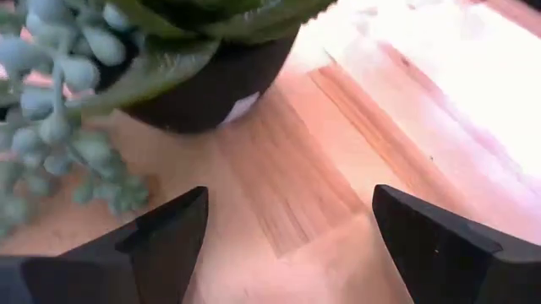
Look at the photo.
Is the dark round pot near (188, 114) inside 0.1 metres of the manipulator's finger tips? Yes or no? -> Yes
